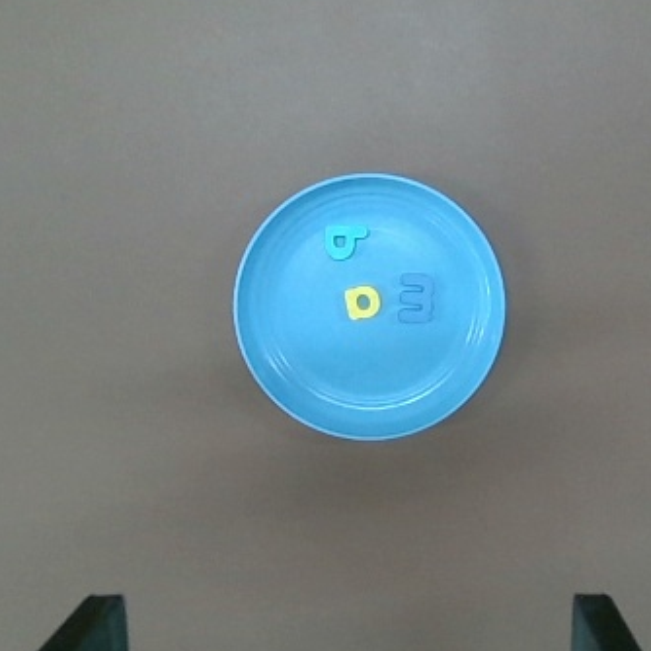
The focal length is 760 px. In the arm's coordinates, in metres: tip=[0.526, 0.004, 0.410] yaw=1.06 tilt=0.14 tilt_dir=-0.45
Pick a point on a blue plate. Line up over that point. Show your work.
Blue plate: at (369, 299)
Going straight down, the gripper lands at: (380, 286)
Error right in the picture ~ -0.009 m
Error up in the picture ~ -0.009 m
Picture right, in the arm's axes = (cos(yaw), sin(yaw)) = (cos(1.06), sin(1.06)) = (0.489, 0.872)
Picture up, in the arm's axes = (-sin(yaw), cos(yaw)) = (-0.872, 0.489)
Move = error right * picture right + error up * picture up = -0.009 * (0.489, 0.872) + (-0.009) * (-0.872, 0.489) = (0.003, -0.012) m
New position = tip + move = (0.526, 0.004) + (0.003, -0.012) = (0.529, -0.008) m
Length of the move = sqrt(0.003**2 + (-0.012)**2) = 0.012 m
Lined up before the move (within 0.02 m)? 0.012 < 0.02, so yes
